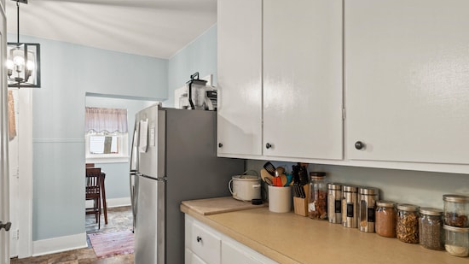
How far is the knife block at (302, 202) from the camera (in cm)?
177.3
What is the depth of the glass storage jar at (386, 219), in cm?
133.7
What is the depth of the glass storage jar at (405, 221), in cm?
126.6
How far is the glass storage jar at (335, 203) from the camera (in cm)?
158.3
